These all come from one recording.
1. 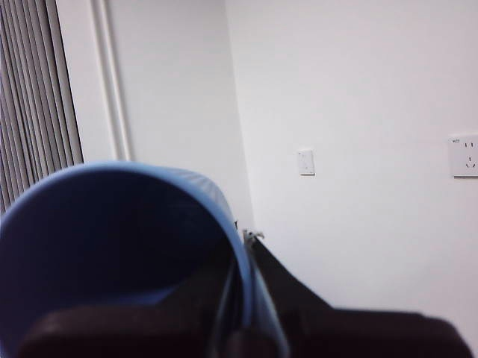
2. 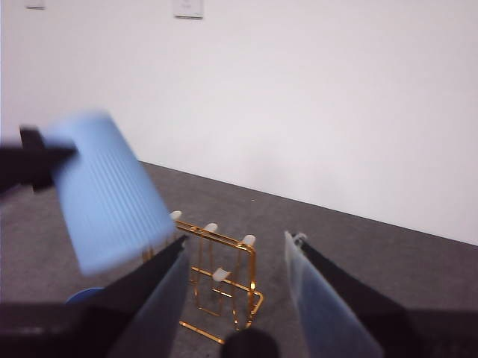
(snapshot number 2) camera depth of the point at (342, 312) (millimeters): 84
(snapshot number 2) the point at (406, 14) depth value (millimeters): 670
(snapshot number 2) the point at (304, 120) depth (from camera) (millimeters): 851
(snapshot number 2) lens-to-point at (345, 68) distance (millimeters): 759
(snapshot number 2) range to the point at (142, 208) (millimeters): 242
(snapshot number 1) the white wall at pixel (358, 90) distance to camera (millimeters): 926
